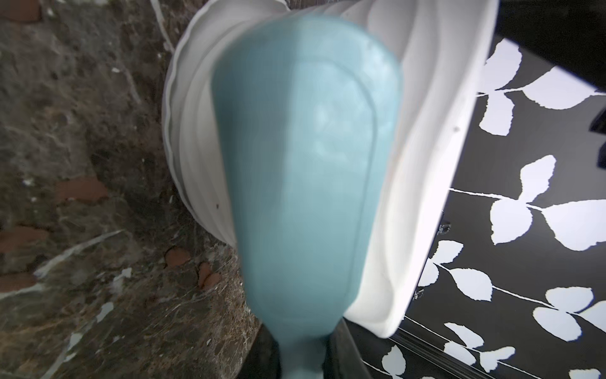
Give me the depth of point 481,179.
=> The camera is 485 millimetres from point 481,179.
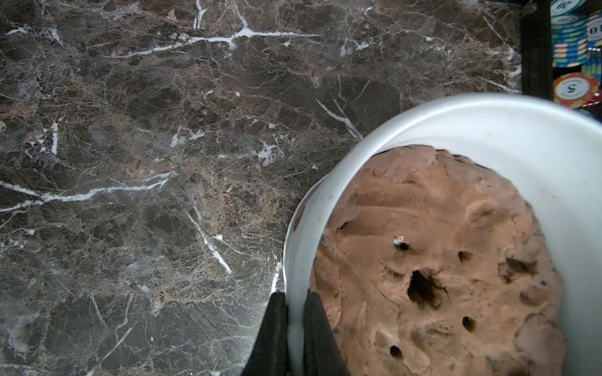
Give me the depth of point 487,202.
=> The camera is 135 millimetres from point 487,202.
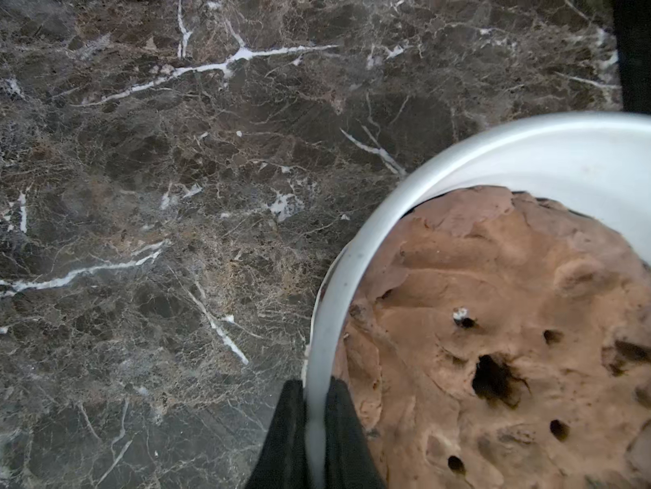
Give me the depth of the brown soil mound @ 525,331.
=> The camera is 130 millimetres from the brown soil mound @ 525,331.
